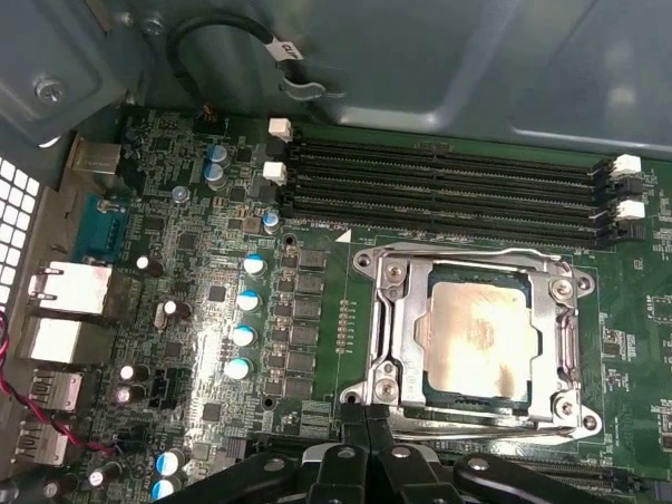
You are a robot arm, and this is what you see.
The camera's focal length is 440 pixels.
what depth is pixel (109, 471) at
~157 millimeters
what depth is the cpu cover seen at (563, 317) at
~178 millimeters
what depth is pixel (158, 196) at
~191 millimeters
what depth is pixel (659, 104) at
~170 millimeters
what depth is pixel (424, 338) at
~173 millimeters
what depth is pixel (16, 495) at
~142 millimeters
